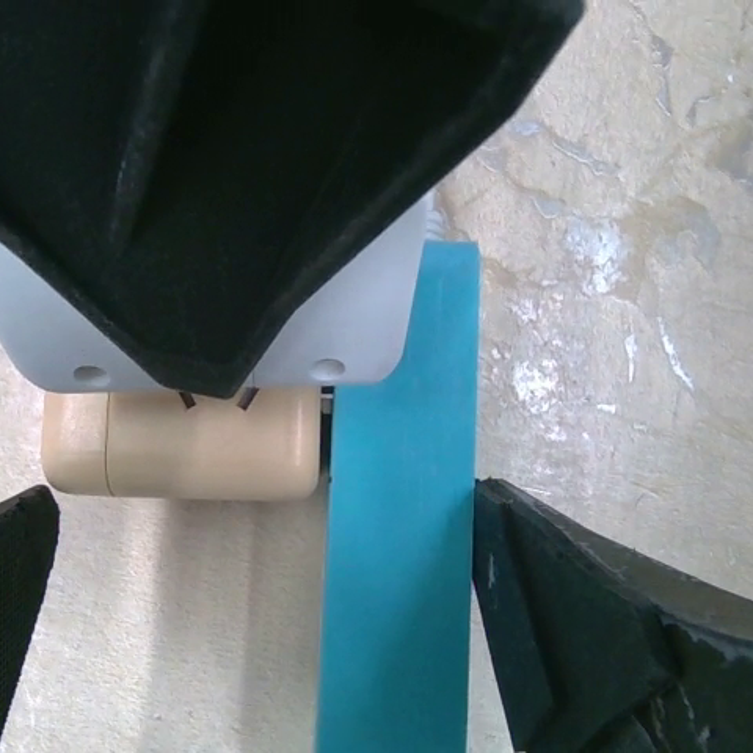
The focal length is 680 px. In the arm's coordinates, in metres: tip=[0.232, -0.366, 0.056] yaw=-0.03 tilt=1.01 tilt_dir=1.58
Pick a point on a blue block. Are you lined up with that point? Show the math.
Blue block: at (394, 667)
Spot straight below the gripper: (269, 492)
Gap right in the image ~ 0.026 m
Gap up in the image ~ -0.035 m
Image right, in the arm's axes = (cos(yaw), sin(yaw)) = (cos(-0.03), sin(-0.03)) = (1.000, -0.030)
Image up, in the arm's axes = (-sin(yaw), cos(yaw)) = (0.030, 1.000)
Move = gap right * image right + gap up * image up = 0.026 * (1.000, -0.030) + (-0.035) * (0.030, 1.000) = (0.025, -0.036) m
Goal = tip + move = (0.232, -0.366) + (0.025, -0.036) = (0.257, -0.402) m
Distance to move = sqrt(0.025**2 + (-0.036)**2) = 0.044 m
Lined up (within 0.02 m)? 0.044 >= 0.02, so no
